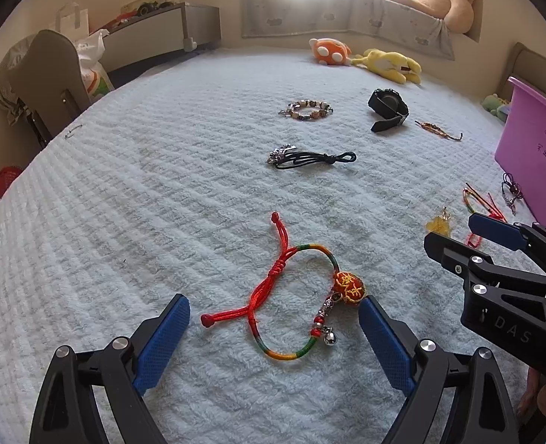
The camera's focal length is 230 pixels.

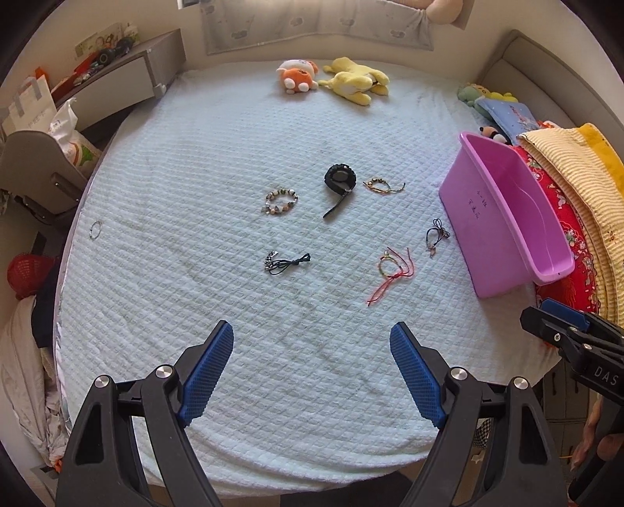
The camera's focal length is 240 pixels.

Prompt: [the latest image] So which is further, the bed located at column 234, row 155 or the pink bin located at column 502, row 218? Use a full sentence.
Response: Out of the bed located at column 234, row 155 and the pink bin located at column 502, row 218, the one further from the camera is the bed.

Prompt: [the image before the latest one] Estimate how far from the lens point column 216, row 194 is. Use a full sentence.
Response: The distance between the camera and point column 216, row 194 comes out to 17.8 cm.

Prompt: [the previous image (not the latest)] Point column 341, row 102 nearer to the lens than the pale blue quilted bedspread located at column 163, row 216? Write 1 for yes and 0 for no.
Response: 0

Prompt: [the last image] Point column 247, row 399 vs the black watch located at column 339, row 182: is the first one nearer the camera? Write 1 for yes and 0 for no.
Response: 1

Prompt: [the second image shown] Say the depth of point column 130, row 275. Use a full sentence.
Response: Measured from the camera, point column 130, row 275 is 38.7 cm away.

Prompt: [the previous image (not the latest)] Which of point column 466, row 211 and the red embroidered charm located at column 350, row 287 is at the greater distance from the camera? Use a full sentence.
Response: As for point column 466, row 211 and the red embroidered charm located at column 350, row 287, the farther away is point column 466, row 211.

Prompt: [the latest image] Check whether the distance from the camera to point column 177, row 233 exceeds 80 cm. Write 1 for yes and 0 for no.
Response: 0

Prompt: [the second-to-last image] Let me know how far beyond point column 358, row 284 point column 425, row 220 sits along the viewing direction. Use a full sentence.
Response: The distance from the camera to point column 425, row 220 exceeds that to point column 358, row 284 by 4.5 cm.

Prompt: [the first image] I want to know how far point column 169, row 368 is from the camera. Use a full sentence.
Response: The depth of point column 169, row 368 is 9.2 cm.

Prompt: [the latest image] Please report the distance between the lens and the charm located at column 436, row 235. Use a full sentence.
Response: The charm located at column 436, row 235 lies at roughly 48.2 cm from the camera.

